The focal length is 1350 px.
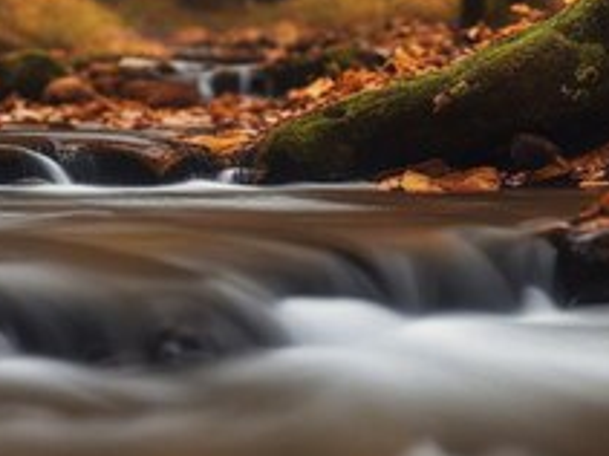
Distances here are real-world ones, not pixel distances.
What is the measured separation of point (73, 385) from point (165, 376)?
238 millimetres

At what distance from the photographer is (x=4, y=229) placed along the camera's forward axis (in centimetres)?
446

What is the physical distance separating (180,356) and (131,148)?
4145mm

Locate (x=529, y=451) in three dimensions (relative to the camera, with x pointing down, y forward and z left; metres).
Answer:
(0.43, 2.72, -0.42)

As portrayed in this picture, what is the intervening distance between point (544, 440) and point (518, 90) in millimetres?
3631

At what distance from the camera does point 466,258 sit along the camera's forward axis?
4326 mm

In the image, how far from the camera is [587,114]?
6.23 m

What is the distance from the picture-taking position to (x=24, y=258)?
3.74 metres

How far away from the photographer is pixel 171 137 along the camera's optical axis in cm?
871

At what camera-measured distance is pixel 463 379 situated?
3.32 m

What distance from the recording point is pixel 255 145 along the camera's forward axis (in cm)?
710

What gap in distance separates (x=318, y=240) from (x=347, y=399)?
1387 millimetres

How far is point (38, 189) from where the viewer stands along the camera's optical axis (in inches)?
259

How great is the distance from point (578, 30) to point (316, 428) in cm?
380

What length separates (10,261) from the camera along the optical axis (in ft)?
12.1

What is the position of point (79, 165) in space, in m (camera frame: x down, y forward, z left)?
(-0.32, 7.02, 1.18)

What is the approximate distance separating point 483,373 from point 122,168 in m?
3.94

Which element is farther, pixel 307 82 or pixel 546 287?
pixel 307 82

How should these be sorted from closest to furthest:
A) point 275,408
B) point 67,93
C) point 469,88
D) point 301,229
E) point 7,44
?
point 275,408, point 301,229, point 469,88, point 67,93, point 7,44

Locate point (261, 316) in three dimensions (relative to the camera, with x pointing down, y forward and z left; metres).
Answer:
(0.23, 3.60, 0.12)

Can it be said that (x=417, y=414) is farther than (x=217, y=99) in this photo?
No

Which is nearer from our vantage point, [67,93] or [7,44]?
[67,93]

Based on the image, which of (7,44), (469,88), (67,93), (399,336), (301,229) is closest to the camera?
(399,336)
